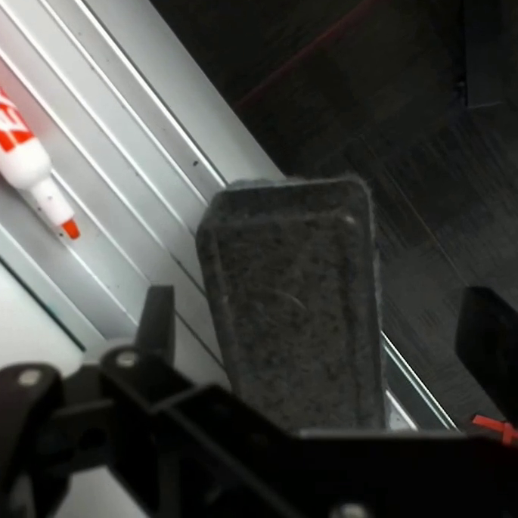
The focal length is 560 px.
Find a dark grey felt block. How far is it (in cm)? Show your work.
Pixel: (290, 299)
Opposite edges: (210, 311), (378, 302)
Apparent span = sqrt((378 - 210)^2 + (311 - 302)^2) = 168 px
Actual span ≈ 5.2 cm
Depth = focal length * actual span / apparent span = 560 * 5.2 / 168 = 17.3 cm
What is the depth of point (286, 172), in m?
1.287
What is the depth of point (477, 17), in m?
1.129
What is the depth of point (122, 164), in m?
0.199
